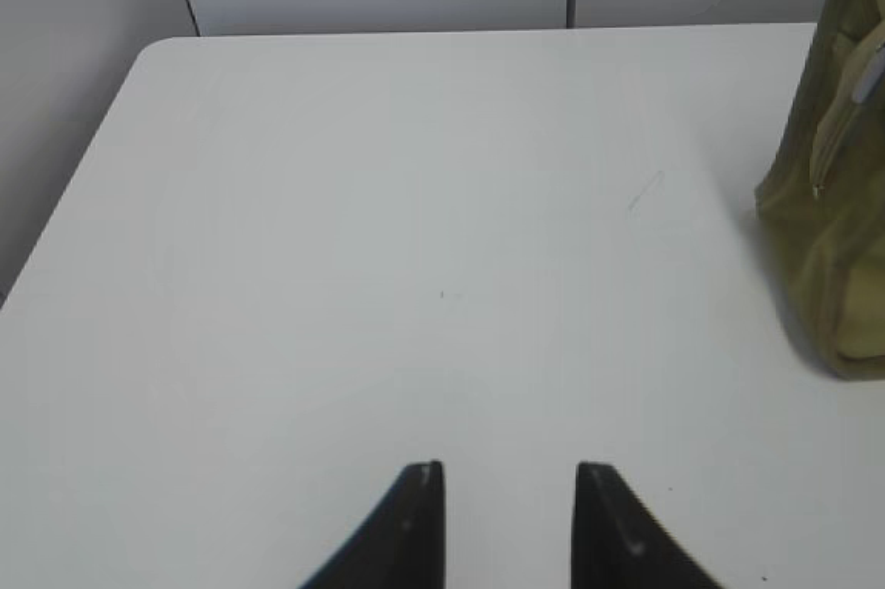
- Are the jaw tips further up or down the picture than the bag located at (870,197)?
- down
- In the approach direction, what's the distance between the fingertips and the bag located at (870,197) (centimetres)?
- 26.2 cm
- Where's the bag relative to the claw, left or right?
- right
